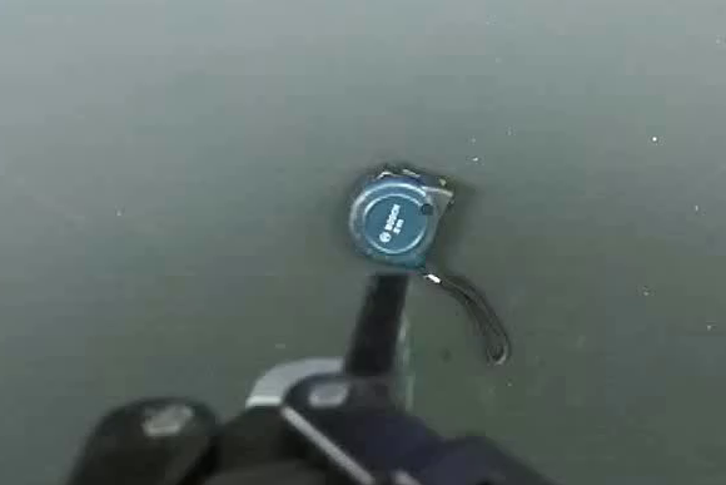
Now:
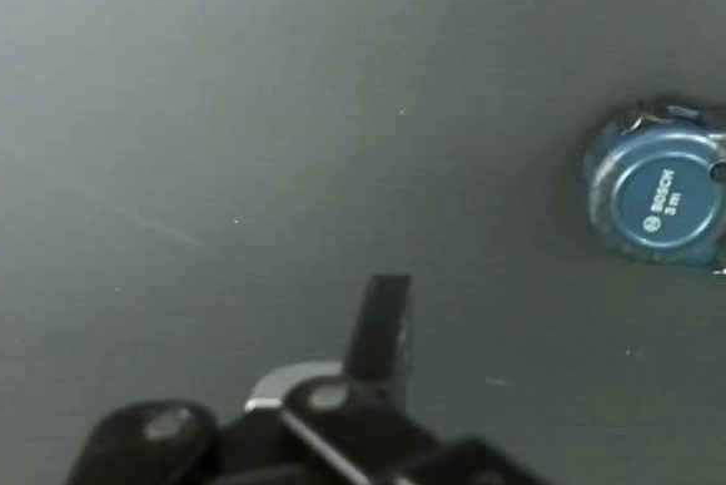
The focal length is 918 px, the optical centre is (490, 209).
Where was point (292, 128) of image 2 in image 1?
[167, 155]
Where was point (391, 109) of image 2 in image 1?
[233, 151]
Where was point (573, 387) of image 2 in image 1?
[331, 353]
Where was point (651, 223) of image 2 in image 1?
[384, 237]
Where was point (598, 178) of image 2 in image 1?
[355, 205]
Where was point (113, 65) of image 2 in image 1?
[55, 100]
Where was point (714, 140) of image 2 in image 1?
[424, 191]
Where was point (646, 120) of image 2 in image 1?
[387, 174]
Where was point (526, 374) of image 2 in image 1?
[300, 340]
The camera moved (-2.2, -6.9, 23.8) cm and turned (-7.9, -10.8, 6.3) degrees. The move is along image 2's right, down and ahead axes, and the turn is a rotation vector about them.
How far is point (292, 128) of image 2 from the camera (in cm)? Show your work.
Same point in image 1: (167, 155)
Lens distortion: small
With the camera's turn undone = (167, 155) rotated by (7.9, 10.8, -6.3) degrees = (337, 57)
Shift in y = 57 - 128 = -71 px
Pixels from centre = 57 - 209 = -152 px
Depth = (focal length · move down - pixels from centre · move ahead) / shift = (918 · (-6.9) - (-152) · 23.8) / (-71) = (-6334.2 - (-3617.6)) / (-71) = -2716.6 / (-71) = 38.3 cm
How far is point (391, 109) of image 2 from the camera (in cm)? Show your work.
Same point in image 1: (233, 151)
Lens distortion: small
With the camera's turn undone = (233, 151) rotated by (7.9, 10.8, -6.3) degrees = (398, 45)
Shift in y = 45 - 109 = -64 px
Pixels from centre = 45 - 209 = -164 px
Depth = (focal length · move down - pixels from centre · move ahead) / shift = (918 · (-6.9) - (-164) · 23.8) / (-64) = (-6334.2 - (-3903.2)) / (-64) = -2431 / (-64) = 38.0 cm
